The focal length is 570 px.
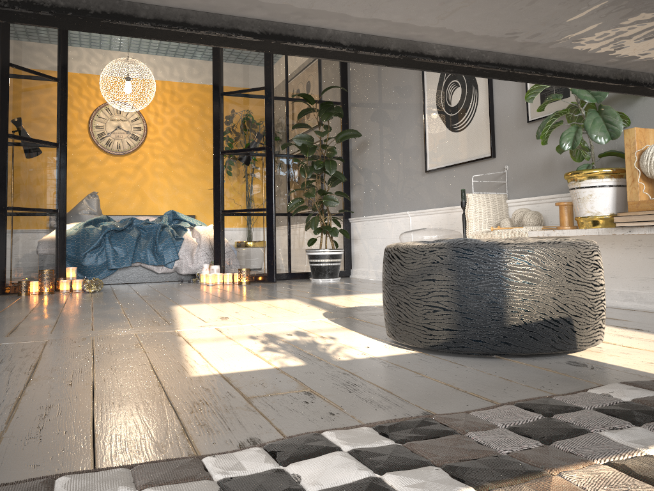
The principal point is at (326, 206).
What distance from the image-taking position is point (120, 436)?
1.04 metres

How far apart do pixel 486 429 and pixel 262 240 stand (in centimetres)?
418

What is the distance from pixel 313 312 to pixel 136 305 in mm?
1200

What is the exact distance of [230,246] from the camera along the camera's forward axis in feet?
17.1

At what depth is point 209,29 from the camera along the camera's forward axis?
0.27 metres

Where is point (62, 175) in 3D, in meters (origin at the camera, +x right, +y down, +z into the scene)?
(-2.23, -0.26, 4.76)

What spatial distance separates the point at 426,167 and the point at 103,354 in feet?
10.2

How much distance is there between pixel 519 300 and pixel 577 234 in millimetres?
1293

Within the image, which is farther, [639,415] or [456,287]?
[456,287]

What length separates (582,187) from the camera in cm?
266

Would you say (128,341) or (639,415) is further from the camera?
(128,341)

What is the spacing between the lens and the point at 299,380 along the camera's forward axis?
1.43m

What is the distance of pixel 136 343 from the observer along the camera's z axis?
203 centimetres

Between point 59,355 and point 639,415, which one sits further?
point 59,355

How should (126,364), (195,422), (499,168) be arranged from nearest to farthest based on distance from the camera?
(195,422) → (126,364) → (499,168)

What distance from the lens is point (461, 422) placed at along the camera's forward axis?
1.01m

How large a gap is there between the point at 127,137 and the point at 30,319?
16.6 feet

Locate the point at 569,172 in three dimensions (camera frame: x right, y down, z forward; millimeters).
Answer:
(1164, -163, 2713)

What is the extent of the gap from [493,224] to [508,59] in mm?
3543

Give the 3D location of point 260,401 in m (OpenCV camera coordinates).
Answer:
(-0.15, 0.43, 1.25)

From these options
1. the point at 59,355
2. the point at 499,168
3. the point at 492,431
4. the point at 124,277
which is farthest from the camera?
the point at 124,277

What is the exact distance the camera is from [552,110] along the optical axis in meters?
3.24

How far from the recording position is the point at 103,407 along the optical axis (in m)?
1.22
